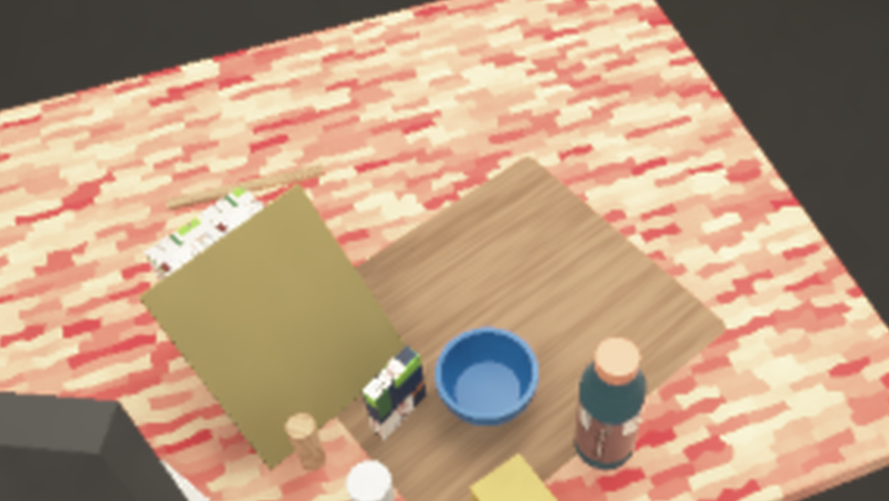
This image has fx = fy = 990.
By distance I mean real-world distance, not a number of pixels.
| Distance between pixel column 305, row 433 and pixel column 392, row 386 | 7.3 centimeters |
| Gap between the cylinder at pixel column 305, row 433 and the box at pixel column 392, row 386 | 4.1 centimeters |
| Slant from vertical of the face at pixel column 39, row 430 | 89 degrees |
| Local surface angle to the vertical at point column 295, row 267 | 41 degrees |
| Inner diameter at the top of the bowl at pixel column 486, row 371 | 7.4 centimeters |
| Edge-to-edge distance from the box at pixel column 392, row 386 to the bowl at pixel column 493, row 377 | 0.9 centimeters |
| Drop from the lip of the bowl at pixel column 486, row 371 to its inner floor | 3.1 centimeters |
